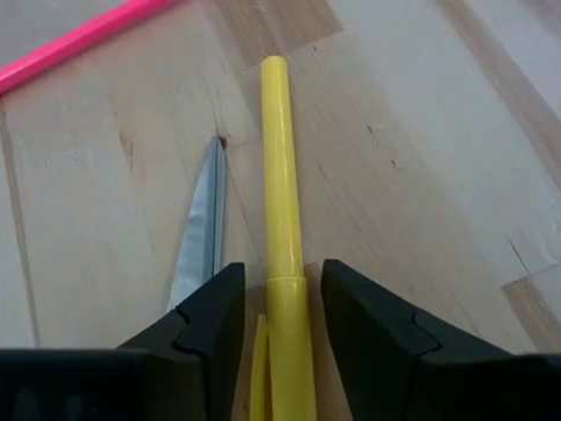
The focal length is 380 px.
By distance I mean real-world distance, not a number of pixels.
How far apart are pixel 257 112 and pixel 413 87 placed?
0.169 feet

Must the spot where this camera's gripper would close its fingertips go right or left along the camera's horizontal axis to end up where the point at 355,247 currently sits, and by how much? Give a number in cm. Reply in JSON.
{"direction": "right", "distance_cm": 2.0}

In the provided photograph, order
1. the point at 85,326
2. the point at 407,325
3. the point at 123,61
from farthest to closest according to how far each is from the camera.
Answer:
the point at 123,61, the point at 85,326, the point at 407,325

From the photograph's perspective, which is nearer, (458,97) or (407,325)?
(407,325)

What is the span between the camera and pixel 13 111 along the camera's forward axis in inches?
5.19

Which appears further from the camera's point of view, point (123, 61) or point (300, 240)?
point (123, 61)

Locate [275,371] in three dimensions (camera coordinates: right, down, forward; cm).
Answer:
(-0.2, 4.3, 10.0)

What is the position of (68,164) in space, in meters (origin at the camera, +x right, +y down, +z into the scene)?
(-0.073, -0.016, 0.124)

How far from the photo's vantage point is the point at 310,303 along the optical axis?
10.9cm

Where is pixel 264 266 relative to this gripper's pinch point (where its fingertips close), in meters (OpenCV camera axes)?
(-0.006, -0.004, 0.002)

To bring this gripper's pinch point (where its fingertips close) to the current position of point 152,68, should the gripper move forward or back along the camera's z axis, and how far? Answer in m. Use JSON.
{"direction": "forward", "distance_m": 0.024}

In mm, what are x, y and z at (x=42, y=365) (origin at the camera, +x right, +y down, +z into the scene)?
(-22, 14, 33)

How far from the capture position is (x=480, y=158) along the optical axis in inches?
4.68

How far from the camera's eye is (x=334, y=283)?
3.64 inches

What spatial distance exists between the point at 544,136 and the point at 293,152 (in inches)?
2.98

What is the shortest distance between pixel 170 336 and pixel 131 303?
0.180ft

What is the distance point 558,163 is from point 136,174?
130 mm

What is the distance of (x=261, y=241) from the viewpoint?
11.4 centimetres

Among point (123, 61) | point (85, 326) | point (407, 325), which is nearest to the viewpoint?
point (407, 325)

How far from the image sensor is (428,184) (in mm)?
117

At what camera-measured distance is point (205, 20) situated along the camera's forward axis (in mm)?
139

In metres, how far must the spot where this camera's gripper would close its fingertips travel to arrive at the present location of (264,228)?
0.017

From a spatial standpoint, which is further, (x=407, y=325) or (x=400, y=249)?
(x=400, y=249)

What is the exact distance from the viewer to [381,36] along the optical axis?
0.133 meters

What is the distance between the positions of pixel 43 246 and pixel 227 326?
0.079 metres

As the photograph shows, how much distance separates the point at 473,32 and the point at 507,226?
6.8 centimetres

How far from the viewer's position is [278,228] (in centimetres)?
11.0
